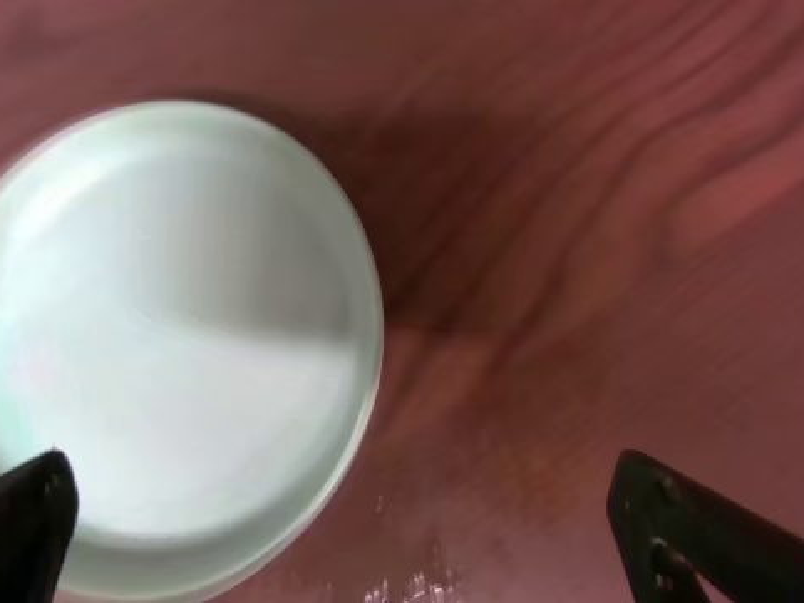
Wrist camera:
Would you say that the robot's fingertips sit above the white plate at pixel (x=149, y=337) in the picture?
no
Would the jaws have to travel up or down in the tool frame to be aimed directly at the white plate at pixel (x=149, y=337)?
down
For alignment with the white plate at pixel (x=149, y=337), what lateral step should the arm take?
76mm to the left
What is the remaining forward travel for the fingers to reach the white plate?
around 123mm
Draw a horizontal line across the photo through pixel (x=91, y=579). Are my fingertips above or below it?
above
